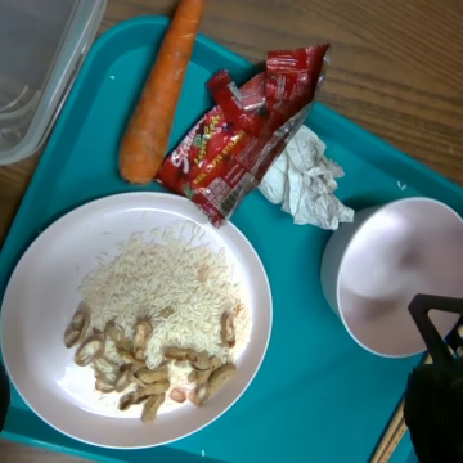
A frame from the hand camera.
how to center the jaws on the carrot seen at (145,139)? left or right, up or down, how much
Give it in m. Reply in plain English.
Answer:
Getting the TCP in line with the carrot seen at (145,139) takes 0.038 m to the left and 0.010 m up.
How far forward is the carrot seen at (145,139), measured from the fingertips along where the gripper points in m? Reply in plain English.
Answer:
The forward offset of the carrot seen at (145,139) from the gripper's fingertips along the tool axis is 0.188 m.
What lateral offset do the fingertips have to make up to be aligned with the teal tray seen at (311,412) in m? Reply in plain English.
Answer:
In the left-right direction, the teal tray seen at (311,412) is displaced from the claw by 0.090 m to the right.
lateral offset of the red snack wrapper seen at (214,167) from the gripper fingers in m? Reply in plain English.
Answer:
The lateral move that lines the hand up with the red snack wrapper seen at (214,167) is 0.005 m to the right.
fingertips to the white plate seen at (43,297) under 0.4 m?
Answer:
Yes.
